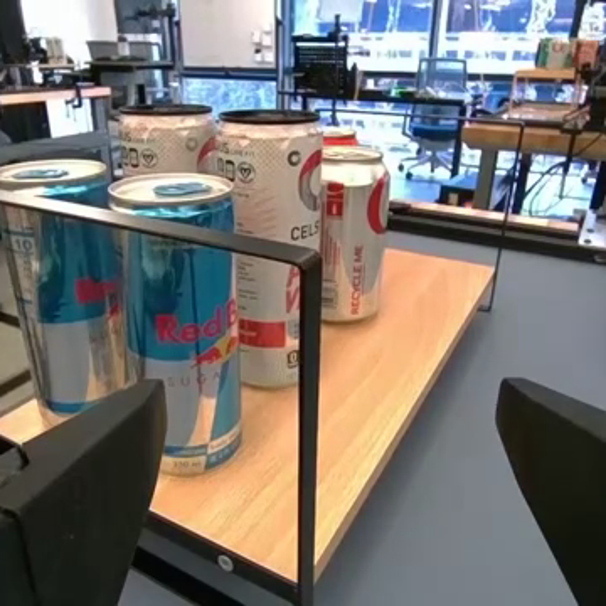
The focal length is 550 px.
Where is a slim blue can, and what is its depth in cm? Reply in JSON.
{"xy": [64, 263], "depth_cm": 25.1}
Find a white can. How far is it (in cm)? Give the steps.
Pixel: (352, 165)
Edges: (355, 147), (355, 320)
Span in the image = 320 - 147 = 173 px
Actual span ≈ 12.5 cm
Distance = focal length · actual span / span in the image = 550 · 12.5 / 173 = 39.7 cm
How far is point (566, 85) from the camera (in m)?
2.789
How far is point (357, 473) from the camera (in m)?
0.266
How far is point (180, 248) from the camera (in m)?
0.214
